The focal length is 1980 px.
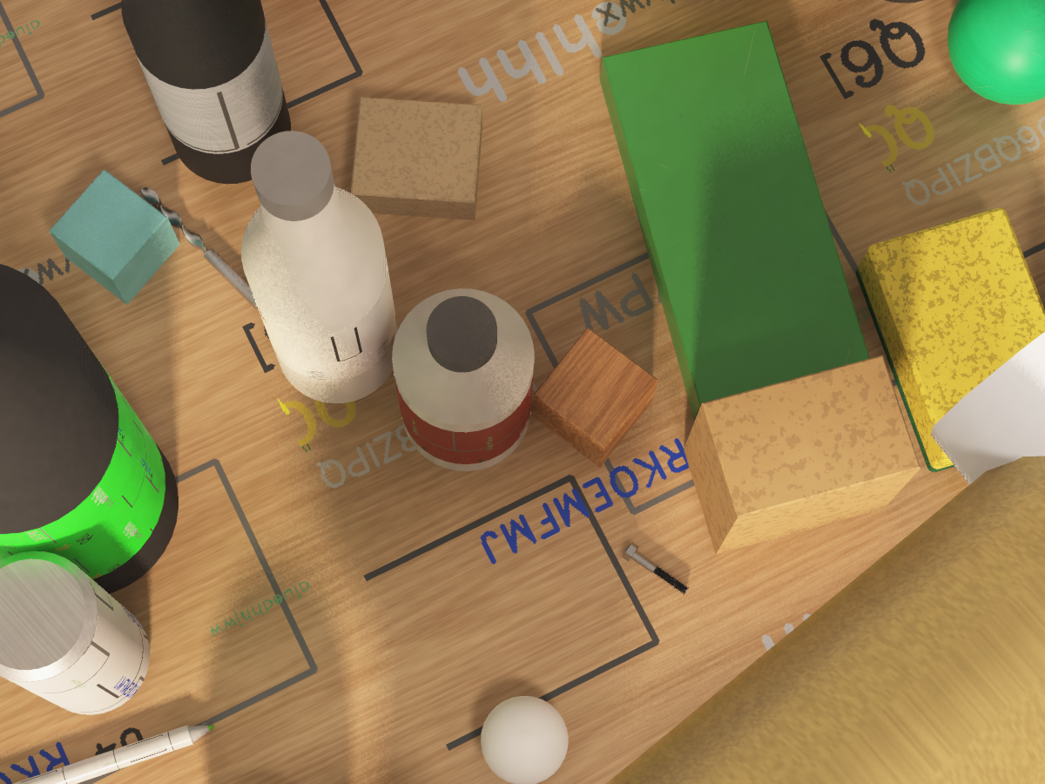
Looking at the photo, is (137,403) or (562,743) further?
(137,403)

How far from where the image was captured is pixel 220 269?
3.174ft

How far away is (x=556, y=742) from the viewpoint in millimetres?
882

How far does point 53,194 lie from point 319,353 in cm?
19.8

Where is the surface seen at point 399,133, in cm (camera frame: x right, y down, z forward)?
(-6.0, -12.6, 96.6)

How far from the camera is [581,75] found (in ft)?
3.292

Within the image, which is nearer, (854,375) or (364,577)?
(854,375)

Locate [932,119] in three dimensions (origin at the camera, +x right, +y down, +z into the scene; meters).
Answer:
(0.207, -0.138, 1.000)

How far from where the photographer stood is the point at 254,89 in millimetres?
901

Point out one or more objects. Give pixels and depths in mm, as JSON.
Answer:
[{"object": "ball", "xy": [524, 740], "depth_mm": 876}, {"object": "box", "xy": [417, 158], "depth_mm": 963}]

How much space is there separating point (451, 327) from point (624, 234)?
177 millimetres

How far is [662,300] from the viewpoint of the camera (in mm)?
968

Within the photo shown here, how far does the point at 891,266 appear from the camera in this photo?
3.084 feet

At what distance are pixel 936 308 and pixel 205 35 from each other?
1.188ft

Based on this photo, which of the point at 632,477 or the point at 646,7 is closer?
the point at 632,477

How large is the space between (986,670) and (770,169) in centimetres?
51.4

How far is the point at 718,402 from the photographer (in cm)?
86.8

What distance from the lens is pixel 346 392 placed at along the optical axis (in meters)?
0.939
